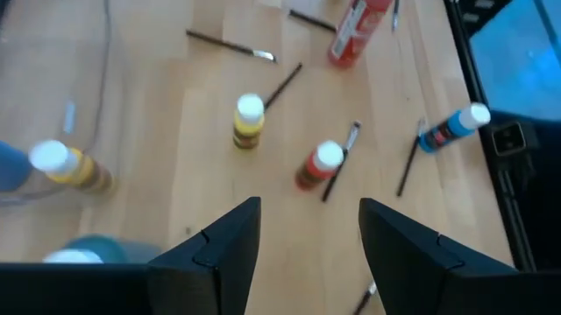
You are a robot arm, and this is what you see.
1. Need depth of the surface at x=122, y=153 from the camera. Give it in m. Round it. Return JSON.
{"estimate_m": 0.35}
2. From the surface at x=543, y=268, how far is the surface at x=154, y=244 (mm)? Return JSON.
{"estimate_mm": 525}
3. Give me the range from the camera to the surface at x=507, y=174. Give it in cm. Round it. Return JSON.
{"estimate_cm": 43}
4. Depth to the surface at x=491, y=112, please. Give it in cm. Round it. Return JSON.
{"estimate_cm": 47}
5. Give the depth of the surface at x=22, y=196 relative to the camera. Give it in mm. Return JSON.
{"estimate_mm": 315}
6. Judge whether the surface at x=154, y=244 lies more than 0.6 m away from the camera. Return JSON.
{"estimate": false}
